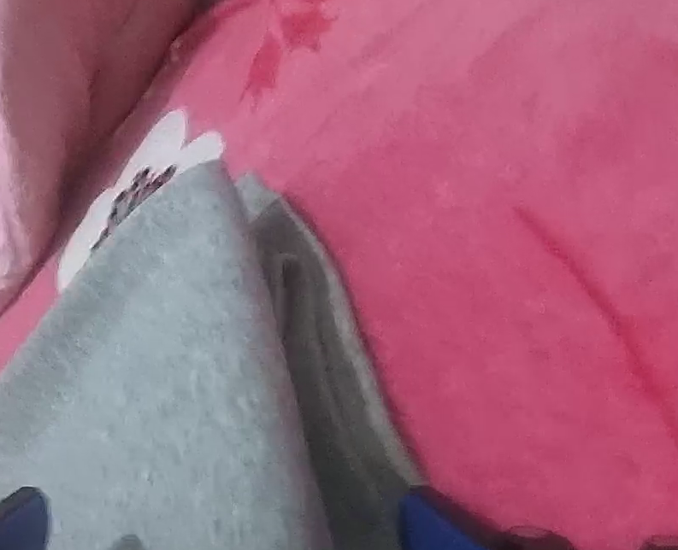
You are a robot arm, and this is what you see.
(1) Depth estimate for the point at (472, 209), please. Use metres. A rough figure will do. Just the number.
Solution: 0.20
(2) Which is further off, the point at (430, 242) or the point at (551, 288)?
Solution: point at (430, 242)
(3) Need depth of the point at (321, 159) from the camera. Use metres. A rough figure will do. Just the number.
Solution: 0.29
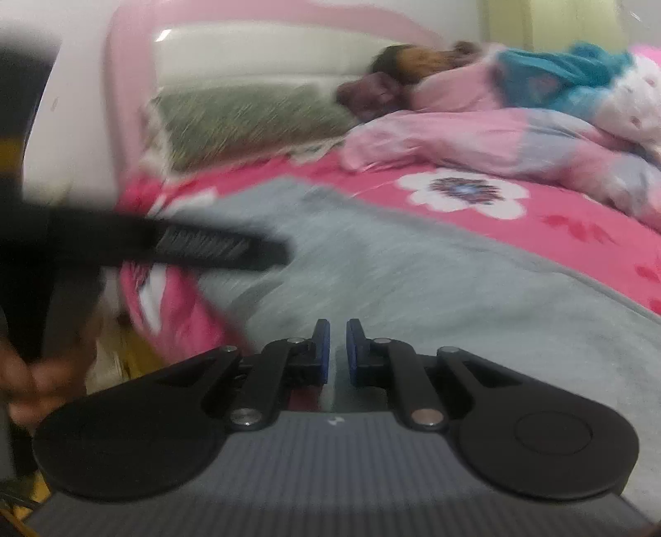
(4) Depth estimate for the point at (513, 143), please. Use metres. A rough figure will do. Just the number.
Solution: 0.53
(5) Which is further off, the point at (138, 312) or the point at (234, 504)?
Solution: point at (138, 312)
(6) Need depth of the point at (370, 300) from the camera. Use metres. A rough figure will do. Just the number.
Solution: 0.20
